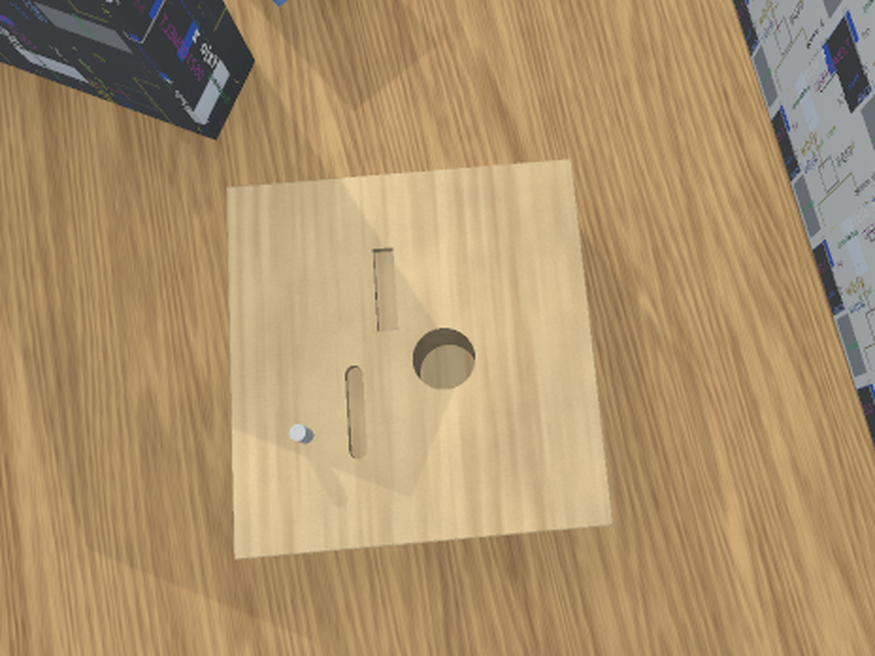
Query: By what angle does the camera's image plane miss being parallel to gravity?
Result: Around 75°
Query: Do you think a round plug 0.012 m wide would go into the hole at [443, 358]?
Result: Yes
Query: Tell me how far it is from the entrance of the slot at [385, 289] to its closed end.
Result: Around 0.004 m
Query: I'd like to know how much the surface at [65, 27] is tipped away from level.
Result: Around 90°
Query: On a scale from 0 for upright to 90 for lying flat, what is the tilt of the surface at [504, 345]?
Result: Around 90°
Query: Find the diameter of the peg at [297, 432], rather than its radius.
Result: Around 0.006 m
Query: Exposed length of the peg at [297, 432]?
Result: Around 0.012 m
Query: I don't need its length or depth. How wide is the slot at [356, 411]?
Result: Around 0.007 m
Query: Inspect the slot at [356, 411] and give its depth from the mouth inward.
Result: Around 0.005 m
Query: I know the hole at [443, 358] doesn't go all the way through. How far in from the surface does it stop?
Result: Around 0.031 m
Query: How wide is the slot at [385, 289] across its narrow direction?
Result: Around 0.008 m
